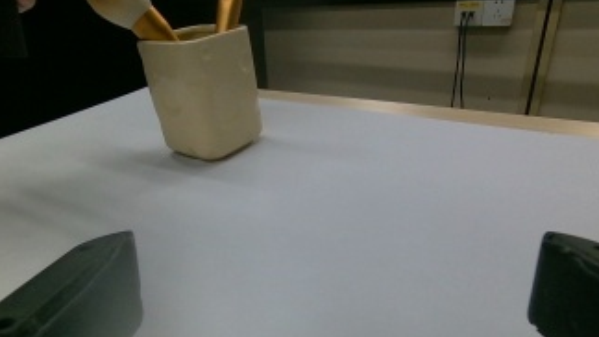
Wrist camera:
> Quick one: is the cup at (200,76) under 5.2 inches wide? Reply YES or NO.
YES
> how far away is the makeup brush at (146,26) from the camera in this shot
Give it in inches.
That's 13.6 inches.
